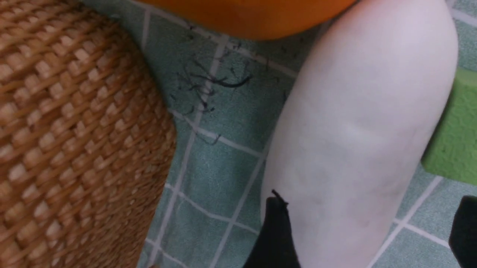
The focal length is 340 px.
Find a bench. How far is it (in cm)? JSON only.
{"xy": [223, 164], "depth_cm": 19.3}
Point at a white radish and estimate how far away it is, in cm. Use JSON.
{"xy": [357, 130], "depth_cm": 11.3}
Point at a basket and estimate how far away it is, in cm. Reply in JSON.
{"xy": [75, 130], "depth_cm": 12.7}
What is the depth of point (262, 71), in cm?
16.5
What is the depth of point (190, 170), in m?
0.20
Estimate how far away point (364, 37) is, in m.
0.11
